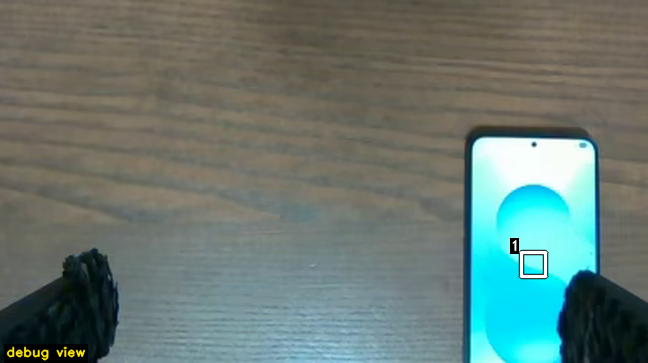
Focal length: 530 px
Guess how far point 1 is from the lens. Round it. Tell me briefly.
0.29 metres or so.
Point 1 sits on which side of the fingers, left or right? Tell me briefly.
Point 1? right.
